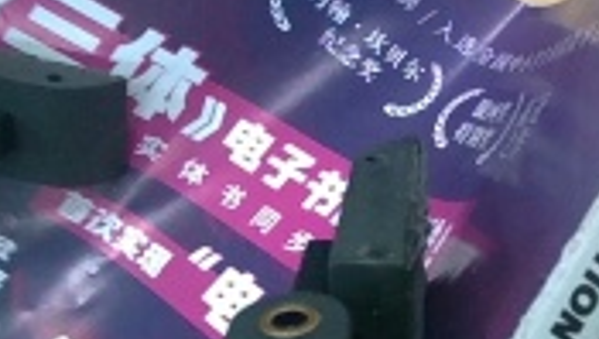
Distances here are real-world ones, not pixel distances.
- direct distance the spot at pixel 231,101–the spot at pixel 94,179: 0.03 metres.
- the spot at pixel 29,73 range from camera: 0.14 metres.
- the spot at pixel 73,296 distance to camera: 0.16 metres.
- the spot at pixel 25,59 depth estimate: 0.15 metres.
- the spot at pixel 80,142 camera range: 0.15 metres.
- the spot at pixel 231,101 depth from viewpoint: 0.16 metres.
